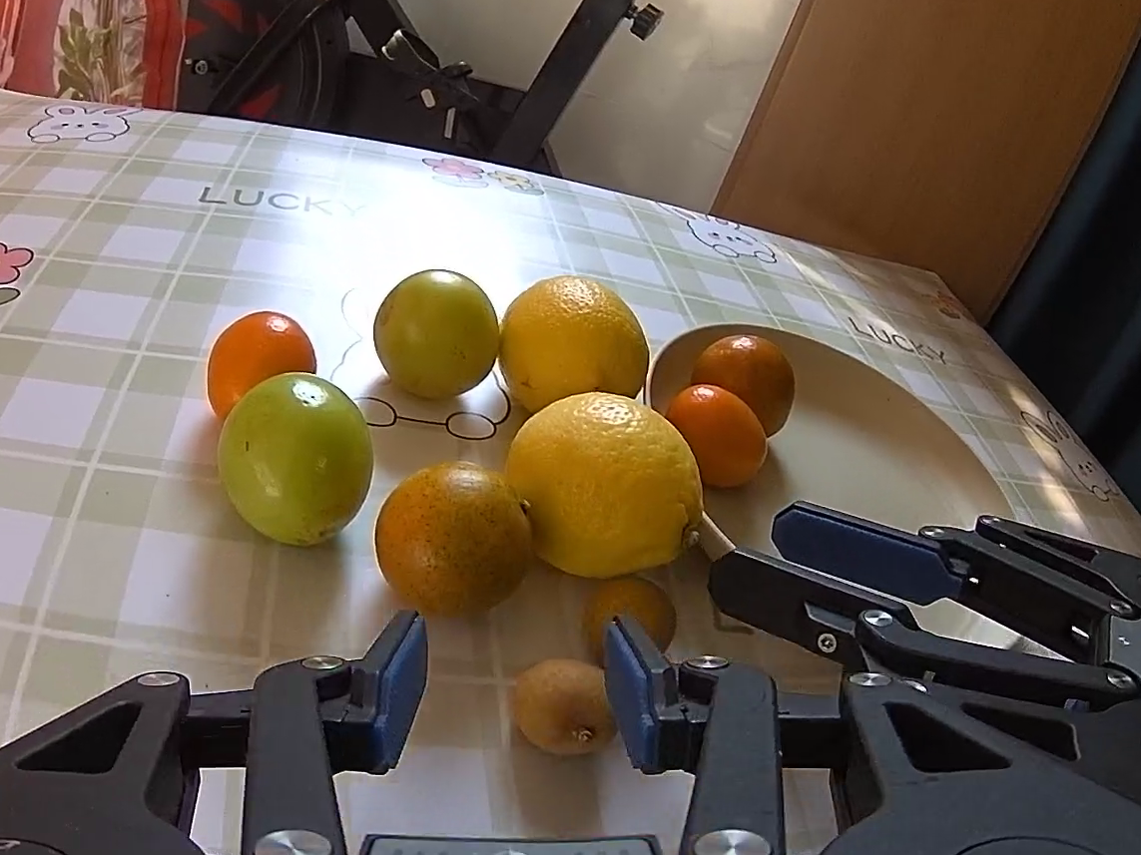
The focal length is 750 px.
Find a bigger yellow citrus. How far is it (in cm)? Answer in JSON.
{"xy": [607, 479], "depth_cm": 20.3}
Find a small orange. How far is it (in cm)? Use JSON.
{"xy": [264, 344], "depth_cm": 22.8}
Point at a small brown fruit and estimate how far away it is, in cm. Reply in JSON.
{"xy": [563, 713], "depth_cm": 17.4}
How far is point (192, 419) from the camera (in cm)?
23.9
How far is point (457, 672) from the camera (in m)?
0.20
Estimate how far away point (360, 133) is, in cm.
113.4
